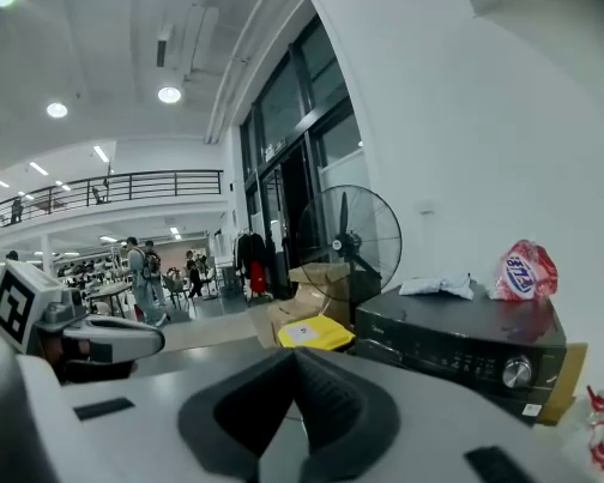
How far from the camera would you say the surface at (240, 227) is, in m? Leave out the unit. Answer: 4.27
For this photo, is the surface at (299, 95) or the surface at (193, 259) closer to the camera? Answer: surface at (299, 95)
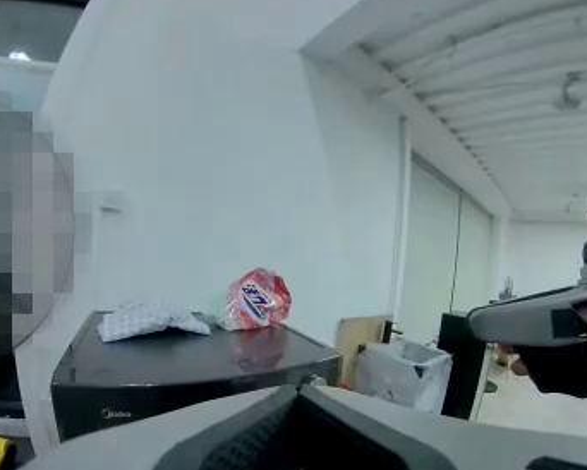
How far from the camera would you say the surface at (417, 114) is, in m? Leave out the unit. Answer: 2.25
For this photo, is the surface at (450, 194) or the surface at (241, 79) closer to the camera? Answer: surface at (241, 79)
